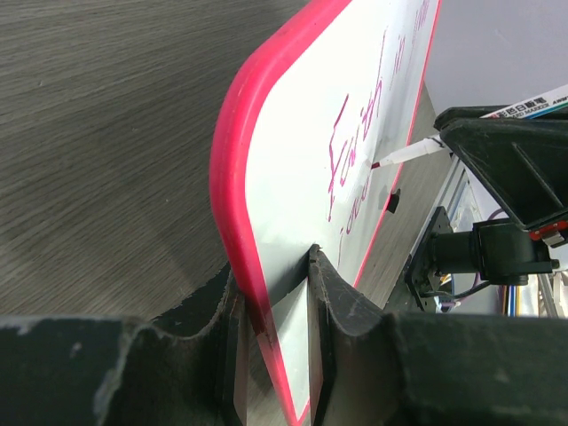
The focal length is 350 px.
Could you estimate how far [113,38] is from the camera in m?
0.221

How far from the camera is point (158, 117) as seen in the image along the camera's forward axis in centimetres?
23.7

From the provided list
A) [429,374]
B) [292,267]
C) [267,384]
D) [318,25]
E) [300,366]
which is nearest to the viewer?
[429,374]

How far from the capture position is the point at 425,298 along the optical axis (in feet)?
1.633

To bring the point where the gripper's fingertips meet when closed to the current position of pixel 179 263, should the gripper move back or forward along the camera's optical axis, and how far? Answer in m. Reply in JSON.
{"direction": "forward", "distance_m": 0.084}

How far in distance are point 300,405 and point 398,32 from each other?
22.5 cm

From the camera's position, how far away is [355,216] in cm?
22.5

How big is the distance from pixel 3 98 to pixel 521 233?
52.0 cm

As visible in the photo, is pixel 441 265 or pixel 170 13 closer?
pixel 170 13

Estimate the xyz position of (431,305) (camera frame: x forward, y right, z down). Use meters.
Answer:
(0.516, 0.219, 0.135)

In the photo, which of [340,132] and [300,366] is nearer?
[340,132]

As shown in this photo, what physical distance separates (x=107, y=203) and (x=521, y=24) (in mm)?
684

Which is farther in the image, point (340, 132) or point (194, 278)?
point (194, 278)

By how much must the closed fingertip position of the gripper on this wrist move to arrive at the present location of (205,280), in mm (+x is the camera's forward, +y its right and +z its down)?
(97, -53, 28)

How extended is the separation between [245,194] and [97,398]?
0.169ft

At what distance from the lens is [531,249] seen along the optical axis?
429 mm

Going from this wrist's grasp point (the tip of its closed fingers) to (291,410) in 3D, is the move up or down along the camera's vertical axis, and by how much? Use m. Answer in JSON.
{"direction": "down", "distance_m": 0.092}

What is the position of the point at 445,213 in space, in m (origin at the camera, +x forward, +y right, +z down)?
(0.598, 0.276, -0.003)

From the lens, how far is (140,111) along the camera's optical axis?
8.96 inches

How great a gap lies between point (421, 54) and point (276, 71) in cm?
30.0

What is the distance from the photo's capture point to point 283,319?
135 millimetres

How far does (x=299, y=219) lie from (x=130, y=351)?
0.287 feet

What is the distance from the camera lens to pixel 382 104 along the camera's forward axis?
0.665 ft

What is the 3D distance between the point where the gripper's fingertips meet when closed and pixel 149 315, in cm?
11.2

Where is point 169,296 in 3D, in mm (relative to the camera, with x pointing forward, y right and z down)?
(225, -75, 53)

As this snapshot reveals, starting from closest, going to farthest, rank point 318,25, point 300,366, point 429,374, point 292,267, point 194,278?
1. point 429,374
2. point 318,25
3. point 292,267
4. point 300,366
5. point 194,278

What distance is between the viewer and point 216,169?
0.230 feet
